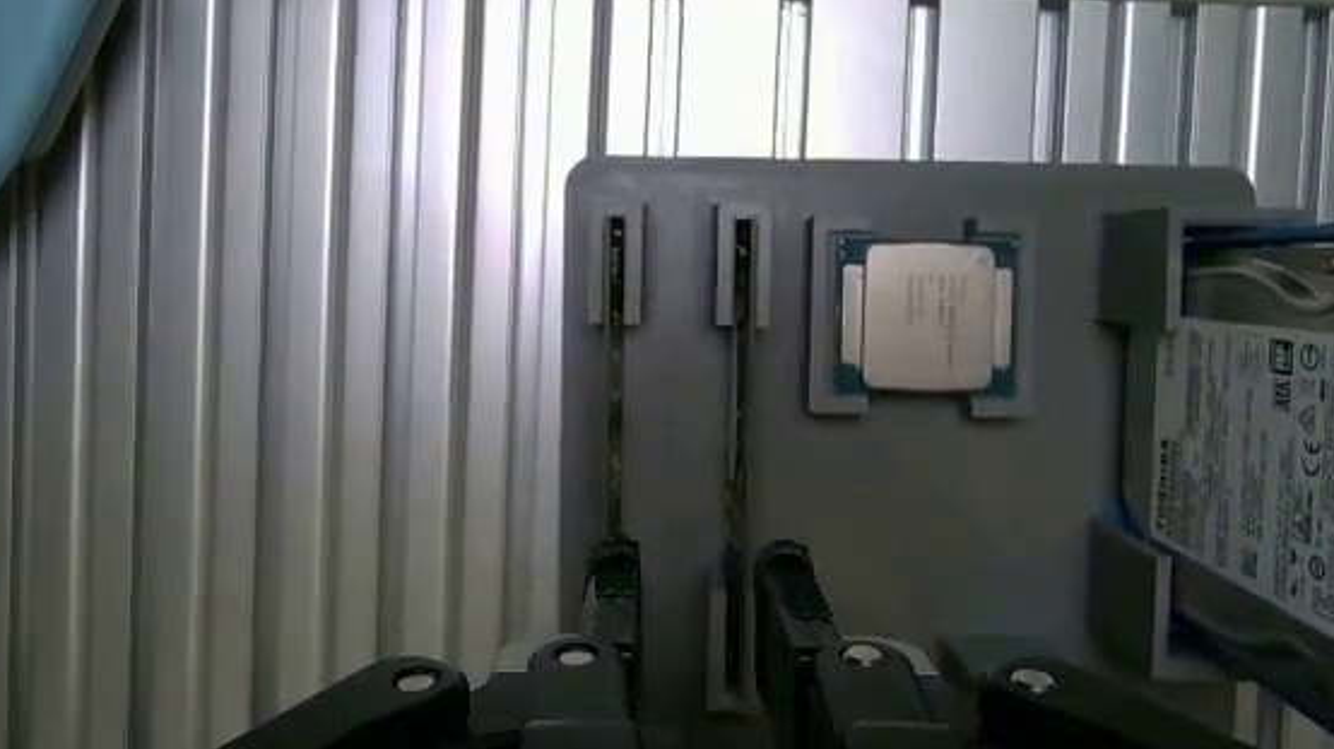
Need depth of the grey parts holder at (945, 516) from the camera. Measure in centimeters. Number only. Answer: 28.5
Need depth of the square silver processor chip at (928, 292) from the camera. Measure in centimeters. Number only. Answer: 27.1
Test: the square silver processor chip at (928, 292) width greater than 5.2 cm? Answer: no
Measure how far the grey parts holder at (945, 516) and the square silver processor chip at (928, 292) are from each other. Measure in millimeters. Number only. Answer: 70
